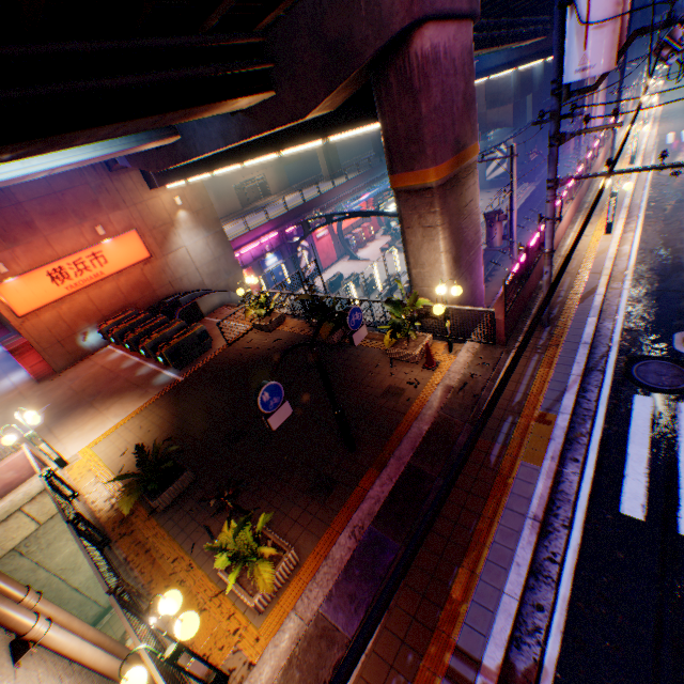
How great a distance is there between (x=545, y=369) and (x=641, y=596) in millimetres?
5032

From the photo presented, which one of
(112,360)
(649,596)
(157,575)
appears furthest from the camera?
(112,360)

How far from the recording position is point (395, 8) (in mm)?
6848

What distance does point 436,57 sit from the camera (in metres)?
7.81

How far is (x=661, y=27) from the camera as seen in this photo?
6.00 meters

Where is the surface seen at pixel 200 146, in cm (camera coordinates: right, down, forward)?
(-519, -714, 1252)

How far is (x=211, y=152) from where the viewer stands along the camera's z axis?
12352 mm

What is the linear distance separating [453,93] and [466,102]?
87 cm

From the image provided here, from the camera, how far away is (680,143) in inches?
862

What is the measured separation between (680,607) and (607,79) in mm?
51922

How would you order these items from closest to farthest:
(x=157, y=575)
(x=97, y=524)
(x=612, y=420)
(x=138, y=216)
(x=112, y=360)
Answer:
(x=157, y=575) < (x=612, y=420) < (x=97, y=524) < (x=112, y=360) < (x=138, y=216)

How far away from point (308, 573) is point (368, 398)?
451 cm

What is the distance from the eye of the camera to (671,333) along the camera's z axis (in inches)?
357

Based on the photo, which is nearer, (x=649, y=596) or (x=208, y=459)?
(x=649, y=596)

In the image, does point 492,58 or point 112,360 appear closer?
point 112,360

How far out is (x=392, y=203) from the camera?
4503cm

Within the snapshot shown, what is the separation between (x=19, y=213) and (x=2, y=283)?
10.7 ft

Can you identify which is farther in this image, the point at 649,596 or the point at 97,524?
the point at 97,524

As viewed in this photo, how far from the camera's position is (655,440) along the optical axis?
6.89 m

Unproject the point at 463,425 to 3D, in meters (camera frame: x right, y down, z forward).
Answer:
(2.88, 1.99, 8.11)

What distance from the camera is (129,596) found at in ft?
21.3

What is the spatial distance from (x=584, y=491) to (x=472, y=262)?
757 centimetres

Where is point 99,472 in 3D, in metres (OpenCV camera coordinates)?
(-7.13, 3.86, 10.07)
